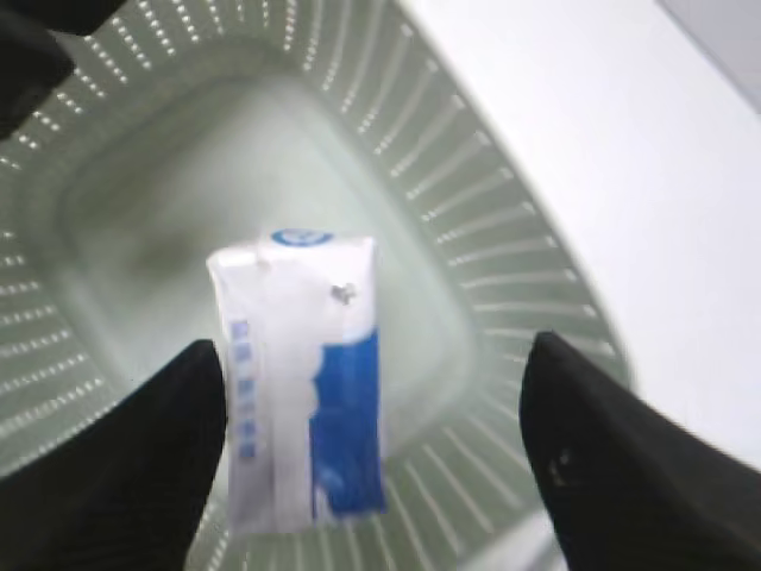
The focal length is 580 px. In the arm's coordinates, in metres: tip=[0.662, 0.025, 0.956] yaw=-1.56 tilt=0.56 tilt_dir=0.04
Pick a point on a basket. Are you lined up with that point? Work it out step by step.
Basket: pixel (500, 274)
Where the gripper would land: (376, 359)
Offset right in the image ≈ 0.059 m
Offset up in the image ≈ 0.040 m
Image right, in the arm's axes = (cos(yaw), sin(yaw)) = (cos(-1.56), sin(-1.56)) = (0.011, -1.000)
Image up, in the arm's axes = (-sin(yaw), cos(yaw)) = (1.000, 0.011)
Move = offset right × image right + offset up × image up = 0.059 × (0.011, -1.000) + 0.040 × (1.000, 0.011) = (0.041, -0.059) m
New position = tip + move = (0.662, 0.025) + (0.041, -0.059) = (0.703, -0.034) m
Distance to move = √(0.041² + (-0.059)²) = 0.072 m
Lined up (within 0.02 m)? 0.072 ≥ 0.02, so no
